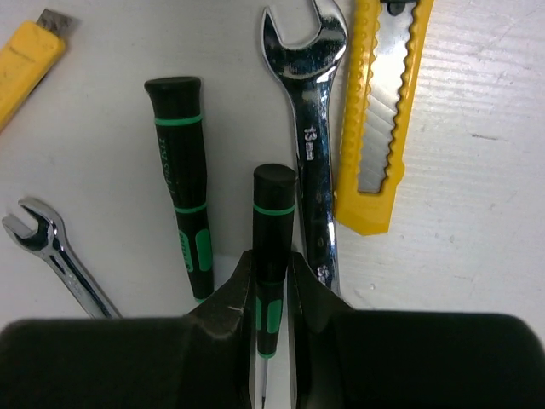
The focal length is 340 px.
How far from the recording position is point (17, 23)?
122 millimetres

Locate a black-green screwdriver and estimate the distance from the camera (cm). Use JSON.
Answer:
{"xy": [274, 200], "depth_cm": 12.5}

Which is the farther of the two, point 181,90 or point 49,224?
point 49,224

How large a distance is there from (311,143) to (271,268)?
5.4 cm

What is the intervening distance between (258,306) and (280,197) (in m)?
0.06

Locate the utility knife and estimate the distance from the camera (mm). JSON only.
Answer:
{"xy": [379, 128], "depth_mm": 123}

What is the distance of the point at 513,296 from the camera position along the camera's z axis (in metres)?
0.15

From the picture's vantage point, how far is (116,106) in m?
0.13

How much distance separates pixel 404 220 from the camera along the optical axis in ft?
0.47

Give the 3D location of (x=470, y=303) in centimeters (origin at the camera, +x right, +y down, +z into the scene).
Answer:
(9.2, 4.6, 15.7)

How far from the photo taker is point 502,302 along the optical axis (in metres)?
0.15

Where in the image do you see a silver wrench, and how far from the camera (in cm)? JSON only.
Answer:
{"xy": [312, 136], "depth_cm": 12.3}

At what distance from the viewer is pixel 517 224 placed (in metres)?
0.14

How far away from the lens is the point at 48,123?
136mm

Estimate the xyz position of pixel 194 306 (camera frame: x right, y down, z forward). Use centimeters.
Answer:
(-4.2, 5.0, 16.9)

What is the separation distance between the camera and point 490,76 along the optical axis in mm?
118

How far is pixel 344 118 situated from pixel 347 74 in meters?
0.01

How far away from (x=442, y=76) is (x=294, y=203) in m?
0.07

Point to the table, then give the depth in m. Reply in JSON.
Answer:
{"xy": [477, 256], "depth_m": 0.146}

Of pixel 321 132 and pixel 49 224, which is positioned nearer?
pixel 321 132
